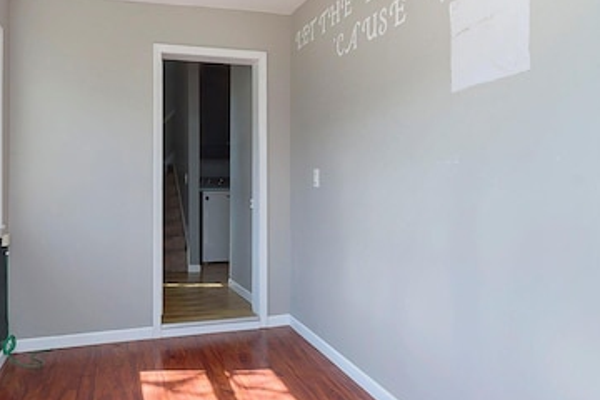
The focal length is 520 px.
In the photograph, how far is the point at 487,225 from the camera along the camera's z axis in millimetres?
2012

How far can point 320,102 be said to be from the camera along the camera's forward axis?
139 inches

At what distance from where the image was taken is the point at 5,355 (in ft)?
11.2

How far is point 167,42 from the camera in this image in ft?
12.3

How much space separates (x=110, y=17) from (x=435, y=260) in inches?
112

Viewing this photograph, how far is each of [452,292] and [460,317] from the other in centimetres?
11

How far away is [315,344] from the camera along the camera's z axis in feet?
12.1

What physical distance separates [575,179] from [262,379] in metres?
2.19

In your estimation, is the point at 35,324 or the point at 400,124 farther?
the point at 35,324

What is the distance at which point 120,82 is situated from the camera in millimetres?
3685

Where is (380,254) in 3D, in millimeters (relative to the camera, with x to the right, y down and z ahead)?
(431, 283, 2809)

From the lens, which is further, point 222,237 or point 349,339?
point 222,237

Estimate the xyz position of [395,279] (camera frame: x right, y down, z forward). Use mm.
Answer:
(484, 394, 2674)

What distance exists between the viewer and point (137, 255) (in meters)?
3.81

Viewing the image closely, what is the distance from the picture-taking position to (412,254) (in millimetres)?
2516

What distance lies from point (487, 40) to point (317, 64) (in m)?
1.78

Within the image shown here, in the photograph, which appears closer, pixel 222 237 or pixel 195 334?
pixel 195 334

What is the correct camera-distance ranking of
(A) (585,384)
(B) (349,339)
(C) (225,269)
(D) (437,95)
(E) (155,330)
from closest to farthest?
(A) (585,384) < (D) (437,95) < (B) (349,339) < (E) (155,330) < (C) (225,269)

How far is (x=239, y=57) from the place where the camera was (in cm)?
396

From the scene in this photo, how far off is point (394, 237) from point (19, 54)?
2806 millimetres

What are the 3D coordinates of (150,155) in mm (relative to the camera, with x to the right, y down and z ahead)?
(-1102, -331, 3783)

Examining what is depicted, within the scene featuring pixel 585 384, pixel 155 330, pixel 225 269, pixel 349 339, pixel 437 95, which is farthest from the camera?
pixel 225 269

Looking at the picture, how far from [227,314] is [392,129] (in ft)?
7.88
